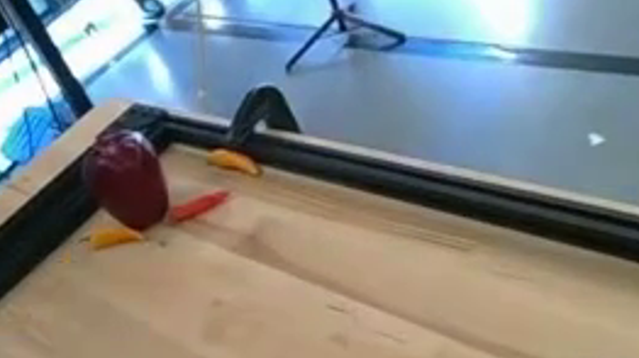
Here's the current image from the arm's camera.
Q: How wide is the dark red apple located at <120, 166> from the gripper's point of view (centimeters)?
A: 6.4
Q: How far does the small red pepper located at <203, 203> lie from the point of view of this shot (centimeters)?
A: 69.7
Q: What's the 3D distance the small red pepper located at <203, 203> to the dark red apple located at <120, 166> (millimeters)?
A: 78
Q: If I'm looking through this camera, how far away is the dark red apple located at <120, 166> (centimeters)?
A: 68.0
